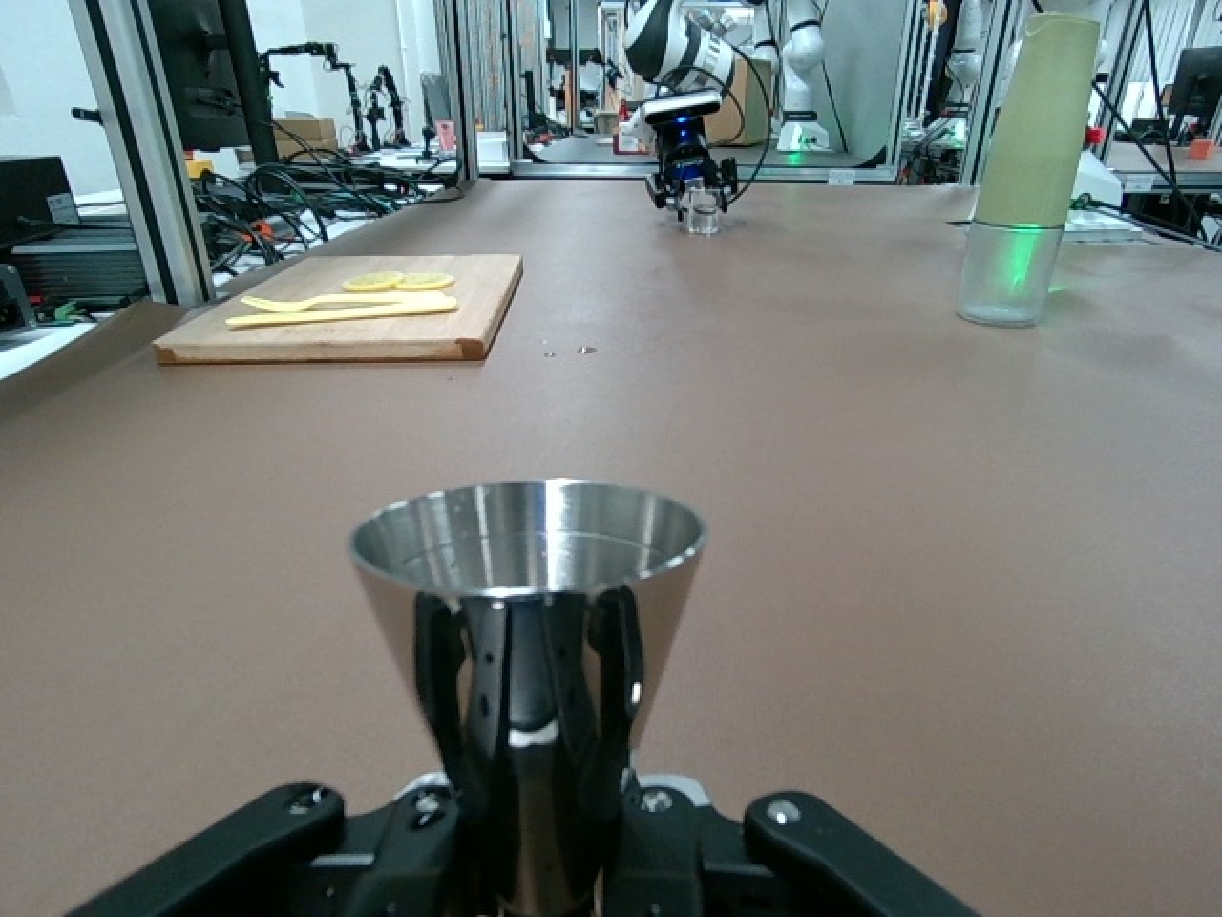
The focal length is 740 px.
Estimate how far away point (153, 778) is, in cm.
20.9
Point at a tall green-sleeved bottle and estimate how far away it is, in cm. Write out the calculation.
Pixel: (1022, 172)
Opposite edges: (985, 159), (1074, 180)
Span in pixels = √((1074 - 985)² + (180 - 159)²) = 91 px
Actual span ≈ 6.9 cm
Depth = focal length · actual span / span in pixels = 740 · 6.9 / 91 = 56.1 cm
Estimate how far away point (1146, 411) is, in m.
0.462
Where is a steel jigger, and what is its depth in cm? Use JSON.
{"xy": [529, 593], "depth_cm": 8.7}
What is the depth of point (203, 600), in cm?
28.4
